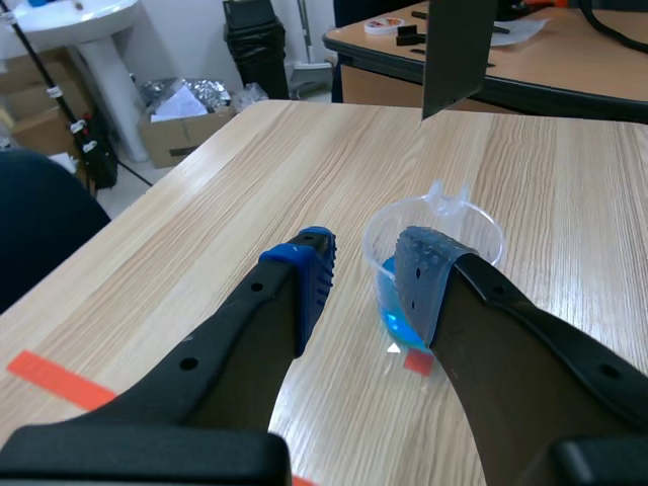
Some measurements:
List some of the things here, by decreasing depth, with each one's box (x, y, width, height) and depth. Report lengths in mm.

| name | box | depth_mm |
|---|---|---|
| cardboard box | [139, 107, 95, 61] | 2043 |
| black trash can | [223, 0, 67, 99] | 2039 |
| cardboard box | [0, 50, 93, 68] | 1929 |
| cardboard box | [11, 107, 85, 87] | 1860 |
| white pedestal sink | [13, 0, 136, 161] | 1789 |
| white tape roll | [364, 17, 41, 18] | 881 |
| dark blue chair | [0, 150, 110, 163] | 560 |
| clear plastic cup | [362, 181, 143, 171] | 297 |
| blue object | [378, 256, 53, 98] | 288 |
| blue object | [259, 227, 77, 130] | 124 |

